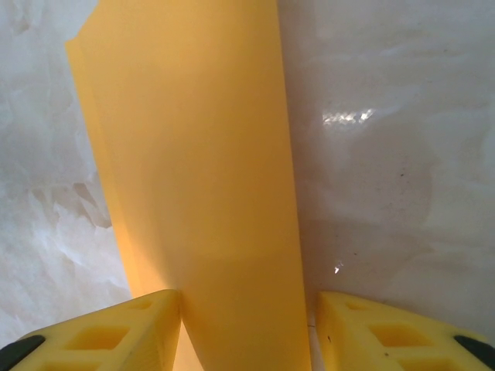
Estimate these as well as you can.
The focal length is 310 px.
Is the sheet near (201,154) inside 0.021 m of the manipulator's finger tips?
No.
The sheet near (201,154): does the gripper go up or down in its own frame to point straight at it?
Up.
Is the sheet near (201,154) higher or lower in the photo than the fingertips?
Higher.
